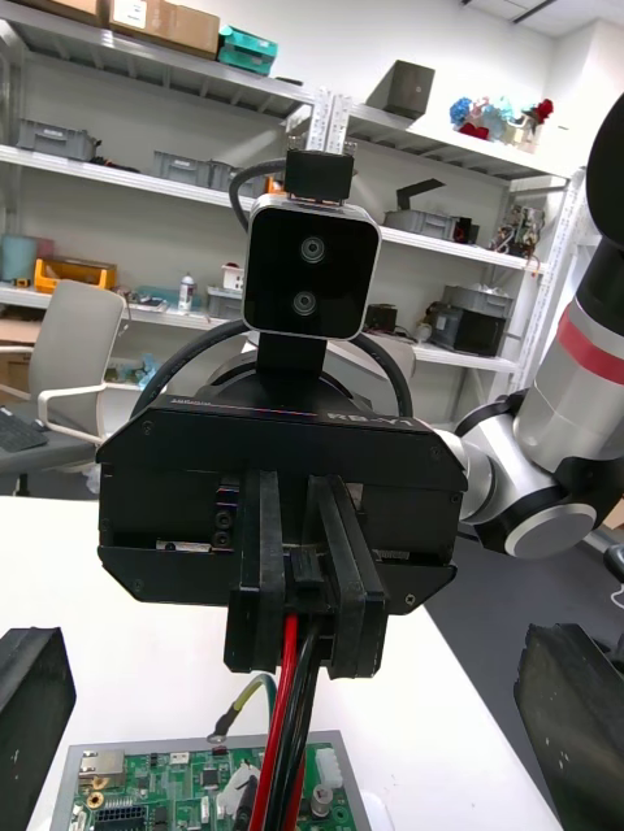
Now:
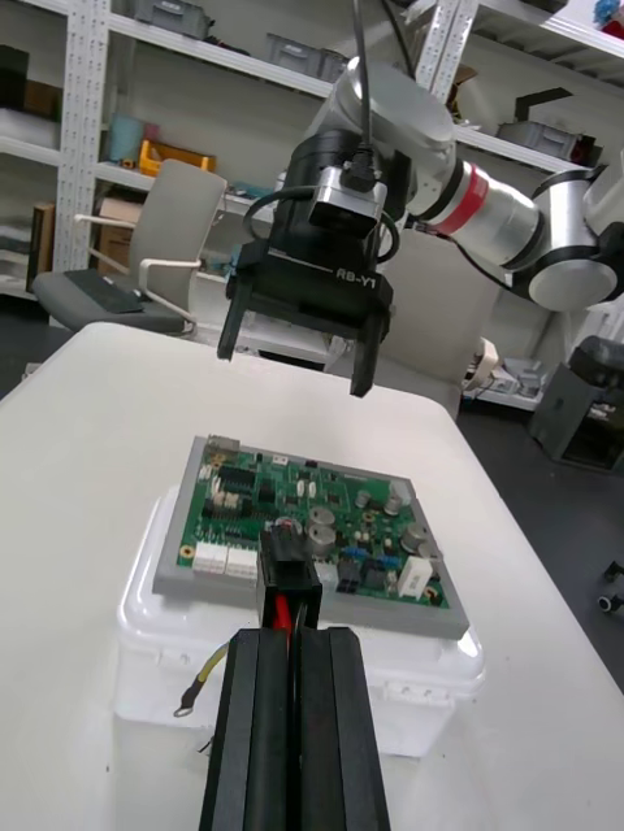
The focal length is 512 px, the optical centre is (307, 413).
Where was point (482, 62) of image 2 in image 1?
[361, 161]
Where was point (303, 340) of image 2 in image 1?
hidden
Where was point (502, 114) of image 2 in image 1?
[386, 204]
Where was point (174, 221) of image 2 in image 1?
[74, 343]
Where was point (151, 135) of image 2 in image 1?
[45, 252]
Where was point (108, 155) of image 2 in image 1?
[1, 275]
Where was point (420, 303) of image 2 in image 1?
hidden
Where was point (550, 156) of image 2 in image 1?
[436, 239]
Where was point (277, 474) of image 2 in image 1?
[175, 786]
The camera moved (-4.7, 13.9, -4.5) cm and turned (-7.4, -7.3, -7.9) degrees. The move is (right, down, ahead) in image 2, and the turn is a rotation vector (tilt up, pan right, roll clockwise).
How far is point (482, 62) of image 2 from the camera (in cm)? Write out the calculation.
In image 1: (361, 161)
Lens distortion: too large to triangulate
Depth by eye ≈ 269.2 cm
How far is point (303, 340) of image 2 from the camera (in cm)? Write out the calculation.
In image 1: hidden, so can't triangulate
Depth by eye ≈ 279.5 cm
